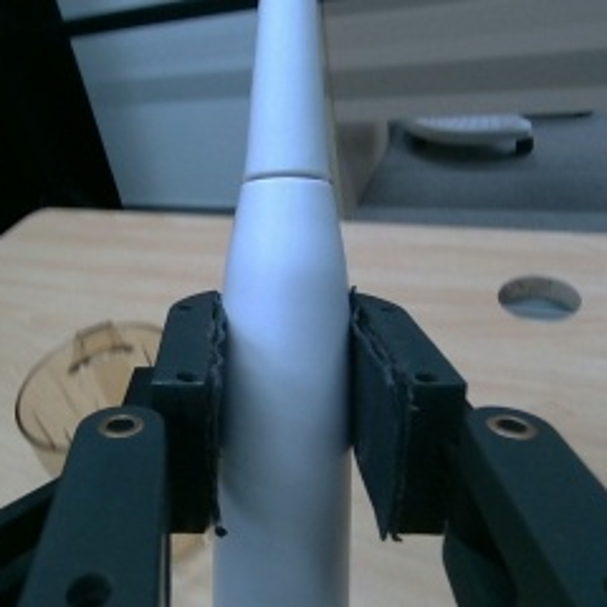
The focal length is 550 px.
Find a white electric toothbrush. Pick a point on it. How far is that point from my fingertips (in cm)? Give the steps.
Where the fingertips would meet: at (277, 335), depth ~ 11.2 cm
White electric toothbrush: at (282, 550), depth ~ 9.1 cm
Forward = object depth - fingertip depth = 9.1 - 11.2 = -2.1 cm
Right of the fingertips ~ -0.1 cm
Down from the fingertips ~ 3.5 cm
Distance = sqrt(forward**2 + right**2 + down**2) = sqrt((-2.1)**2 + (-0.1)**2 + 3.5**2) = 4.1 cm
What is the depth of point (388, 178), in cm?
167.3
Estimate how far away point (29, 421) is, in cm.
24.4
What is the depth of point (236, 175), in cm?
154.4
